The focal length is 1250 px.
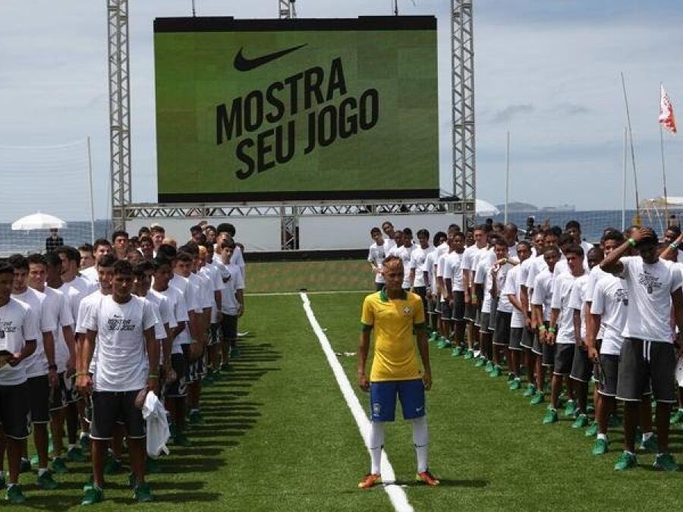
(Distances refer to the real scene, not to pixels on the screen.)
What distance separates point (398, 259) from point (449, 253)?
1109cm

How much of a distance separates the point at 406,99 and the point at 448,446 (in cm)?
2395

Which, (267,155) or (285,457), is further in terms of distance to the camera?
(267,155)

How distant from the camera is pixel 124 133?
3471cm

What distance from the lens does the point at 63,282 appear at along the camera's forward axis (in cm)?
1202

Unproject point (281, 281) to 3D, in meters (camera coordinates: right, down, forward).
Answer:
(-1.66, 0.70, 34.81)

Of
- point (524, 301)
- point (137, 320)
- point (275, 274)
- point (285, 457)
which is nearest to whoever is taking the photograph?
point (137, 320)

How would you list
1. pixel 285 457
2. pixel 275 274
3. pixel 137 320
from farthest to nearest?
pixel 275 274 > pixel 285 457 > pixel 137 320

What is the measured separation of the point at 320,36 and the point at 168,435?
2596 cm

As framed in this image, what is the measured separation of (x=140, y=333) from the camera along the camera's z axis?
395 inches

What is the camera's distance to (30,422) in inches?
421

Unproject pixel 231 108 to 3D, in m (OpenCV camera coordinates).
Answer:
(-3.12, -4.16, 35.29)

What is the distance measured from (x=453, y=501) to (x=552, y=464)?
1.74 metres

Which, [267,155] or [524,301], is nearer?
[524,301]

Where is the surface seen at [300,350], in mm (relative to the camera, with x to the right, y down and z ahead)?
(-701, 1595, 21153)

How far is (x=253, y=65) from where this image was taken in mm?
35271

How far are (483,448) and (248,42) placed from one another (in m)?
24.8

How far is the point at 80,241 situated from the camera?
1626 inches

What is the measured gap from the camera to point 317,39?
35.3 m

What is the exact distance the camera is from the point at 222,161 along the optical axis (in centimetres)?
3523

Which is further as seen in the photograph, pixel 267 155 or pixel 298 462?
pixel 267 155

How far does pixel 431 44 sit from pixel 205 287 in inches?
852

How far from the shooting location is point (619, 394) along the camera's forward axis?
10811 mm
